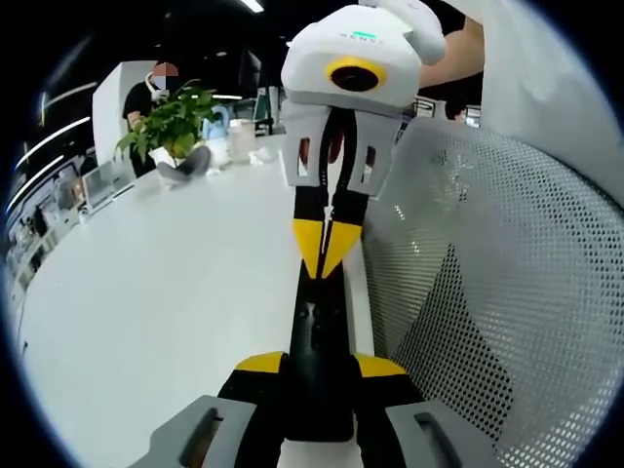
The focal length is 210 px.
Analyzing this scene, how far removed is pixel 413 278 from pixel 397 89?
0.16 meters

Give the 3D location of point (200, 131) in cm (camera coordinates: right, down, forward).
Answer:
(-38.0, -37.8, 47.2)

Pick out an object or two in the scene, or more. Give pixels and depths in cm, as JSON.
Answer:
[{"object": "potted plant", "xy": [170, 122], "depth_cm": 37.6}, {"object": "black remote control", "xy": [319, 336], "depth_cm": 12.8}, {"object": "white table", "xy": [156, 282], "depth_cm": 17.6}]

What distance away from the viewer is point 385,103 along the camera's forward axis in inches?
3.71

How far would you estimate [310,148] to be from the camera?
12.3 cm

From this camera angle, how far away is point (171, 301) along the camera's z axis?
159 mm

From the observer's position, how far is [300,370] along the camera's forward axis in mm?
103

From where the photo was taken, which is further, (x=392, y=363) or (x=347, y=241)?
(x=347, y=241)

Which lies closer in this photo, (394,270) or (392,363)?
(392,363)

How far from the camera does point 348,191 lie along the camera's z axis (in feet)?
0.44

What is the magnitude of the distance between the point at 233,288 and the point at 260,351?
0.07 meters

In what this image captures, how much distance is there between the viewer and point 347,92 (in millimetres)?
90

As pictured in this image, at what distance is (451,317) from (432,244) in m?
0.07

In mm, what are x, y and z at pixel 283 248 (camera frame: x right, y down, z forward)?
(-44, -5, 226)

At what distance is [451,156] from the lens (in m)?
0.17

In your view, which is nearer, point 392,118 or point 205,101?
point 392,118

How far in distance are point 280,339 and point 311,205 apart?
98mm

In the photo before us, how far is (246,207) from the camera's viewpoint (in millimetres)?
312
